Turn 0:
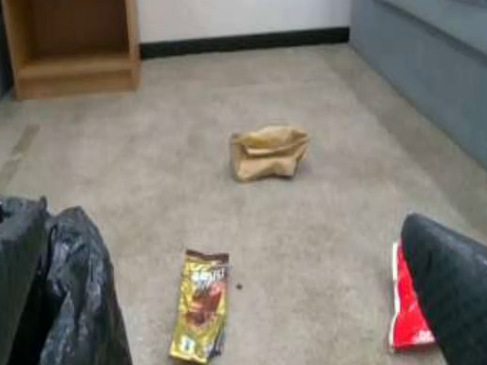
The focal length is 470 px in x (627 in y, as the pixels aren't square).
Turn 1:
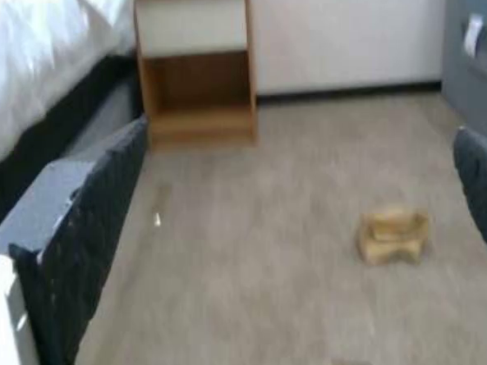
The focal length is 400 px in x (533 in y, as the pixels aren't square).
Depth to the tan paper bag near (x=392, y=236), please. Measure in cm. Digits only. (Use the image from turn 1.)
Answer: 95
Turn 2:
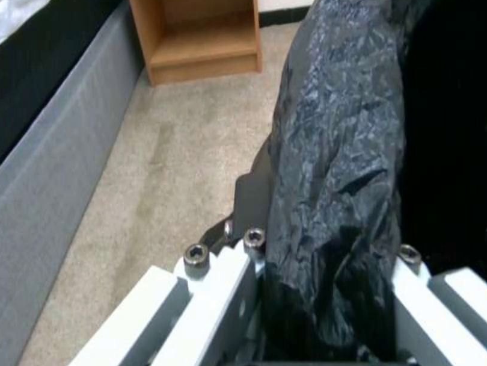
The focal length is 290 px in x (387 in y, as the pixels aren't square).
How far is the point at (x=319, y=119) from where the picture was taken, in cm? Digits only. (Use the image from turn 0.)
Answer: 133
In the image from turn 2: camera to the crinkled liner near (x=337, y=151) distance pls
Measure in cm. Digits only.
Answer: 8
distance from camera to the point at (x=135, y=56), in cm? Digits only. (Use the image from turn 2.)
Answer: 104
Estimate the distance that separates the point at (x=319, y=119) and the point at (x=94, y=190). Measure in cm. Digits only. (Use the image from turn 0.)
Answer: 64
